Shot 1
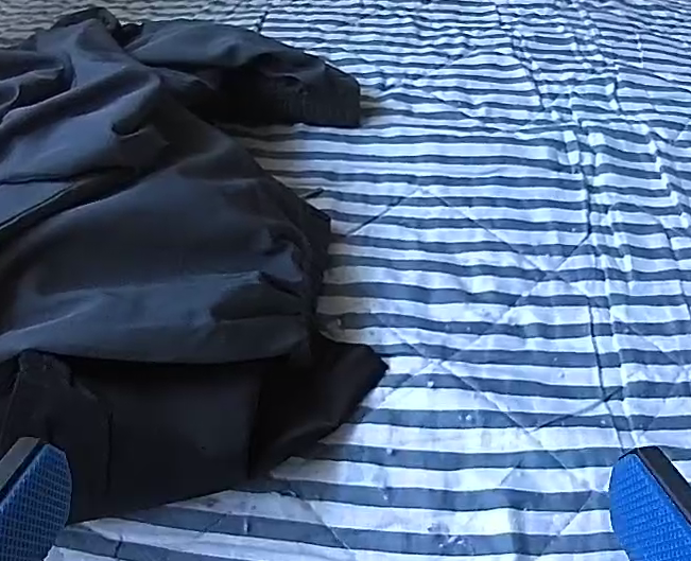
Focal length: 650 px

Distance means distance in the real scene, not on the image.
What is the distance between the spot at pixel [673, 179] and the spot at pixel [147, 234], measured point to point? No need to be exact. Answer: 39cm
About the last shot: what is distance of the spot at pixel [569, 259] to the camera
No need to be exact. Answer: 40cm
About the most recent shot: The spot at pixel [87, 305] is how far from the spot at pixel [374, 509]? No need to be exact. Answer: 16cm
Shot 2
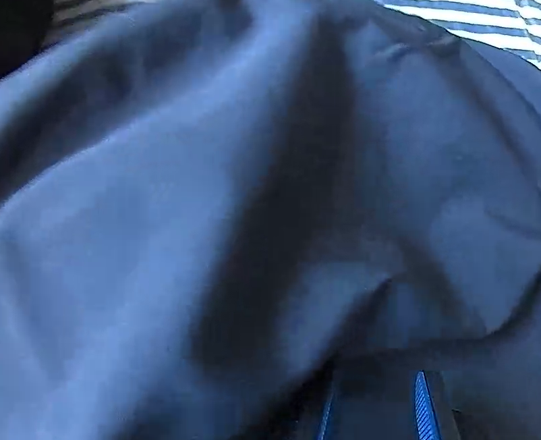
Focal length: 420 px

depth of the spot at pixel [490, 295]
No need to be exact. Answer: 14cm
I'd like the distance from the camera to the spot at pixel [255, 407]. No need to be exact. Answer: 10cm
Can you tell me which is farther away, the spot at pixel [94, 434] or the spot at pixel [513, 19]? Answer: The spot at pixel [513, 19]
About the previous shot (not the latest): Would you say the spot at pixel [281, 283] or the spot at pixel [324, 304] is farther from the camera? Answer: The spot at pixel [324, 304]
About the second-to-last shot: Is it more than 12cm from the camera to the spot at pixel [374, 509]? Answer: Yes
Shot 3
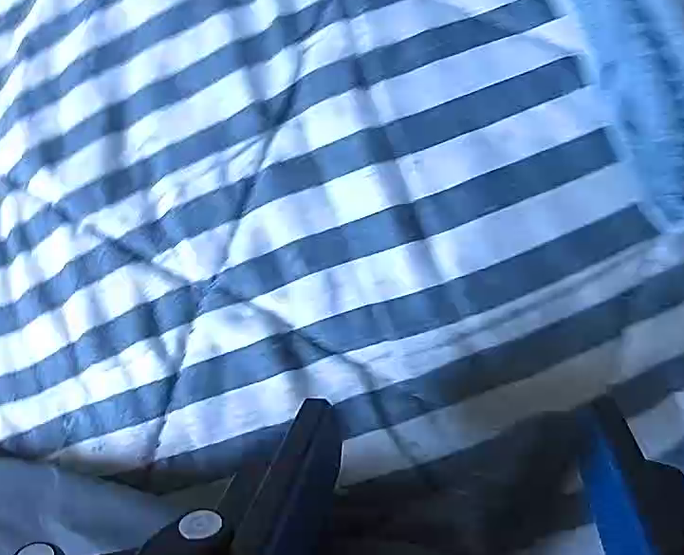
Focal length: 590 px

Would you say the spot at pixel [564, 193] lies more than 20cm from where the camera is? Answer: No
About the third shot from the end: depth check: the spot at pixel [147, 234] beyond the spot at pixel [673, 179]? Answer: No
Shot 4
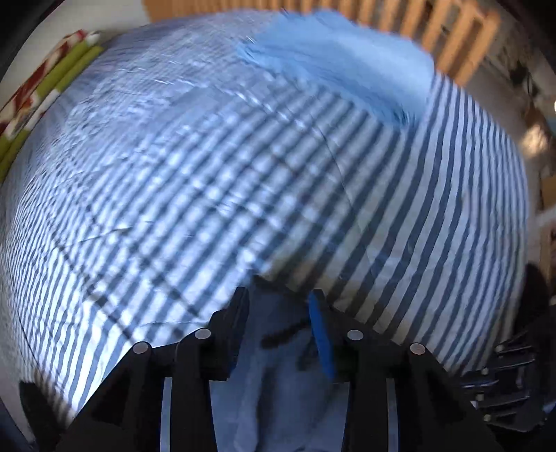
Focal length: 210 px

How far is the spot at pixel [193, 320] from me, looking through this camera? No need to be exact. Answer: 18cm
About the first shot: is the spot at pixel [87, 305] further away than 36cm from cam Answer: No
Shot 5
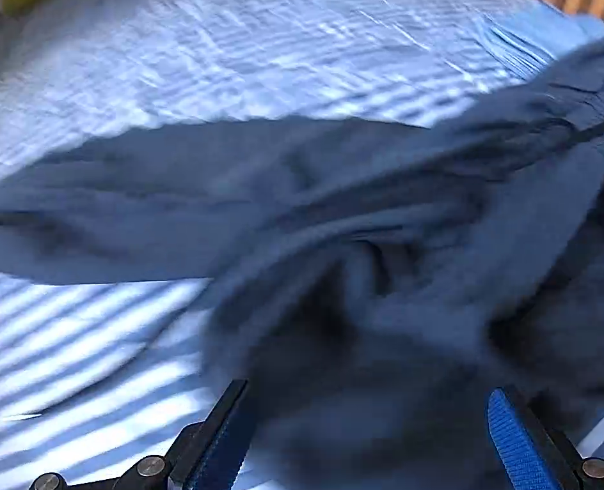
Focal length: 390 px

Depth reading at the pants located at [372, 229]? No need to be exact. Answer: 26cm
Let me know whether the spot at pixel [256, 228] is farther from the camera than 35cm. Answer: No
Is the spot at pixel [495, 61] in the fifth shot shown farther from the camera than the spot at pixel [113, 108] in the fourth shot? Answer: Yes
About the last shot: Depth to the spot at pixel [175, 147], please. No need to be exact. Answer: 34cm
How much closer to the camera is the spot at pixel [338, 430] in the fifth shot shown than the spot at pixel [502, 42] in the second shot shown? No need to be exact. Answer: 8cm
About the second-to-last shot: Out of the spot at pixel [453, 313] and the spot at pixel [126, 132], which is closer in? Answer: The spot at pixel [453, 313]
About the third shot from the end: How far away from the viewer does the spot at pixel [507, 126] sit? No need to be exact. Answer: 13cm
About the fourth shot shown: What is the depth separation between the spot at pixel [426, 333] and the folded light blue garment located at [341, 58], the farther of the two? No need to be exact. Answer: 5cm
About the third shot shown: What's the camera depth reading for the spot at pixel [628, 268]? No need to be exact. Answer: 13cm
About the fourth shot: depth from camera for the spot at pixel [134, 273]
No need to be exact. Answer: 19cm
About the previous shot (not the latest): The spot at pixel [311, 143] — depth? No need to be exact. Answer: 22cm
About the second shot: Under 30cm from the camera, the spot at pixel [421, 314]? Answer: Yes
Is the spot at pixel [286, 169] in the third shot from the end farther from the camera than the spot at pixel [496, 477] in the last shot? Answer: No
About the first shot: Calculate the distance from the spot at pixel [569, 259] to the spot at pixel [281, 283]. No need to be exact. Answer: 19cm
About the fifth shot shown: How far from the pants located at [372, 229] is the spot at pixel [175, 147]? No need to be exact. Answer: 20cm
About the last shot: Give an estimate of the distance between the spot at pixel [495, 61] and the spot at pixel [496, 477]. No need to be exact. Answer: 47cm
